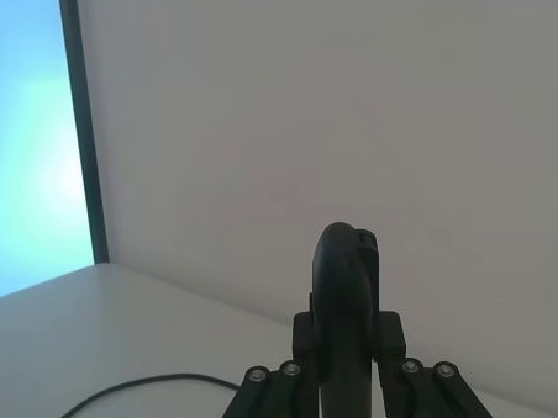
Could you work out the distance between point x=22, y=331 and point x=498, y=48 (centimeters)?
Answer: around 59.5cm
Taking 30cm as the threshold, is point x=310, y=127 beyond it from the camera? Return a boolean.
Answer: true
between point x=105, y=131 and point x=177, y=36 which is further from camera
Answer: point x=105, y=131
